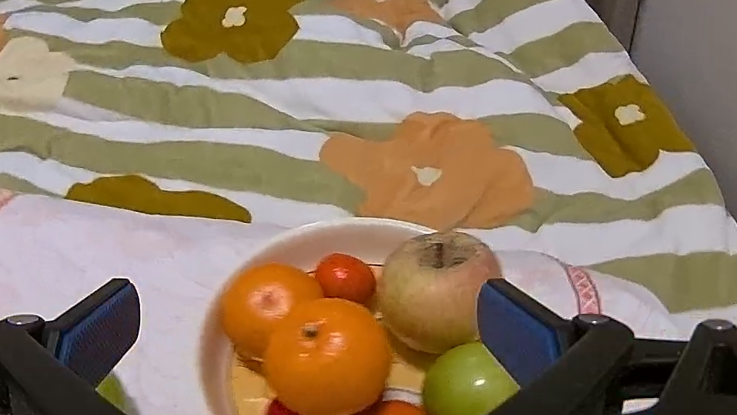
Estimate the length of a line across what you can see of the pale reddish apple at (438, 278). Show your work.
Physical span ≈ 7.1 cm
Edges: (413, 348), (456, 231)
Span in pixels = √((456 − 413)² + (348 − 231)²) = 125 px
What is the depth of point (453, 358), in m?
0.272
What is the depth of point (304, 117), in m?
0.830
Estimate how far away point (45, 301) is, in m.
0.354
